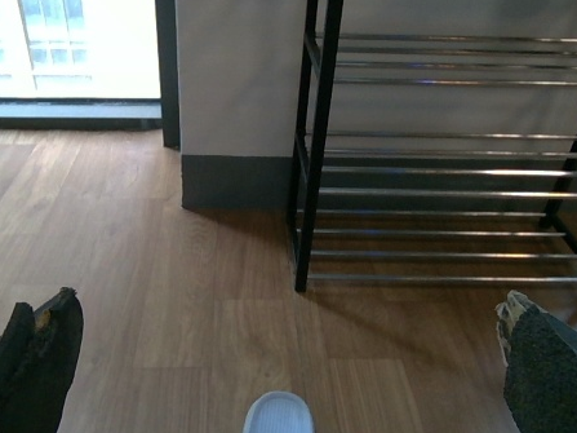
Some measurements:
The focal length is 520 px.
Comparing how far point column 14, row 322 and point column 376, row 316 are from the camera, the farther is point column 376, row 316.
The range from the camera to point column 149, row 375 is 68 centimetres.
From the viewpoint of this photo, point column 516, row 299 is 10 centimetres away.
